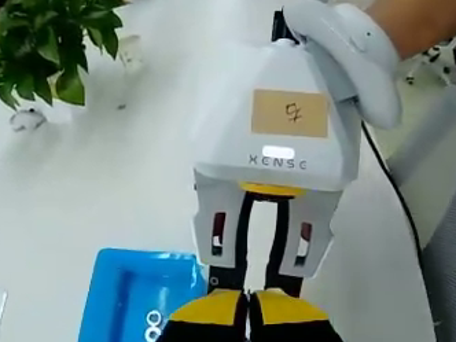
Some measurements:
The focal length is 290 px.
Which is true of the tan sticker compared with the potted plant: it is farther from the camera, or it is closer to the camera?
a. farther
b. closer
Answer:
b
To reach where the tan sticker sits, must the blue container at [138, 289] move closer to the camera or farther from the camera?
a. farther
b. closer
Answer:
b
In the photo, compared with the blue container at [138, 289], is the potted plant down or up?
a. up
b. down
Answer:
a
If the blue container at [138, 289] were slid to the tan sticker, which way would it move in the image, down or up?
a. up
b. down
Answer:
a
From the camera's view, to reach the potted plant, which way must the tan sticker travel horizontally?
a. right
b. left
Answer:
b
